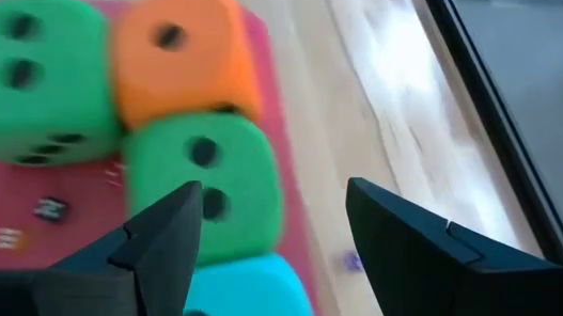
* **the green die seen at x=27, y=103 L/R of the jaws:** left
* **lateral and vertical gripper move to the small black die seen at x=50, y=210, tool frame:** left: 136 mm, down: 62 mm
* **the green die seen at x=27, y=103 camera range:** 168 mm
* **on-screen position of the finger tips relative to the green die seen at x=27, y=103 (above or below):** below
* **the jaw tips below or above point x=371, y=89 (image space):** below
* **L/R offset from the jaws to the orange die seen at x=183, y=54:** left: 47 mm
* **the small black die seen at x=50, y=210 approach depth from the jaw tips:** 93 mm
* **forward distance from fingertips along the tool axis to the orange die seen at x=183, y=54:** 98 mm
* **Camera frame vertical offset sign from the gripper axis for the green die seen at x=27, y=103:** up
